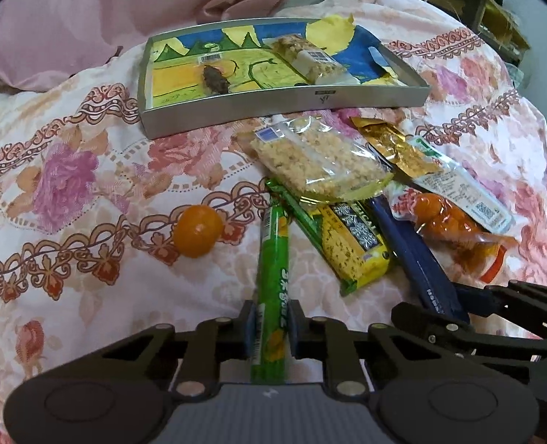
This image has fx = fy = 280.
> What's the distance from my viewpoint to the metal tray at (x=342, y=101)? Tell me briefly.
Close to 0.282 m.
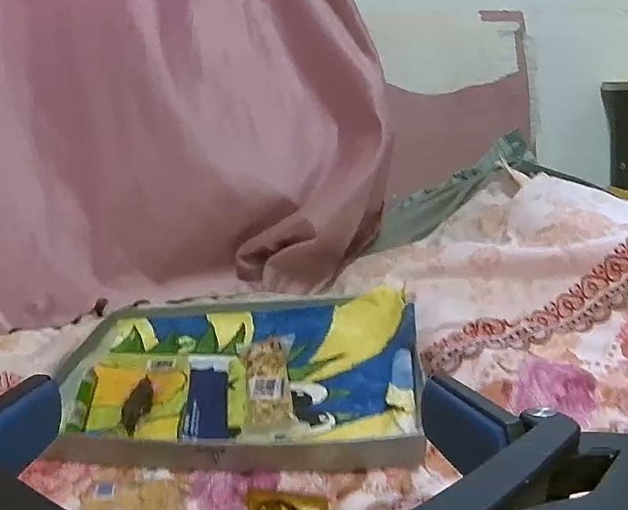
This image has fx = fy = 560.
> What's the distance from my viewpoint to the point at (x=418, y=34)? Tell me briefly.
Close to 0.932 m.
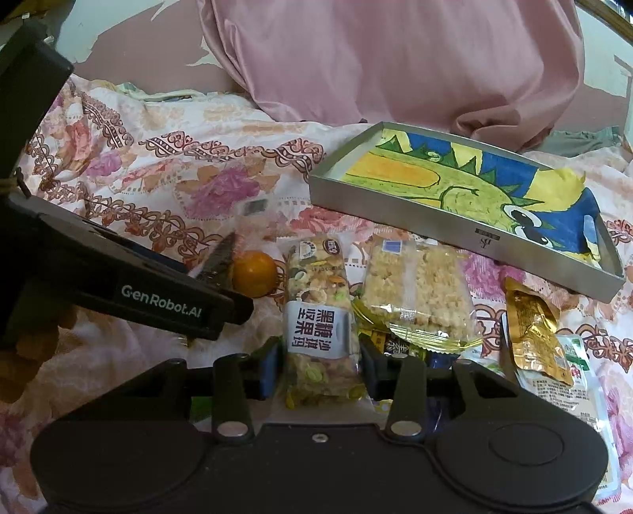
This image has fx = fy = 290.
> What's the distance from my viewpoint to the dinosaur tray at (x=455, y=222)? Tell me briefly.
Close to 0.244 m.
